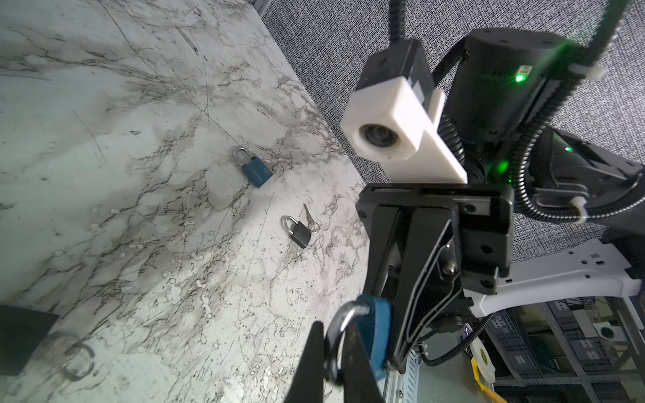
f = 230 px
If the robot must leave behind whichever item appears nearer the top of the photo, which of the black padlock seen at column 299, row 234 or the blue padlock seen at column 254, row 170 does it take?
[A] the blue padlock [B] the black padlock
B
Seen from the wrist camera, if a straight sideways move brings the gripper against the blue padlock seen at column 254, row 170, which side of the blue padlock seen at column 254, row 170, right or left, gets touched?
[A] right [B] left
A
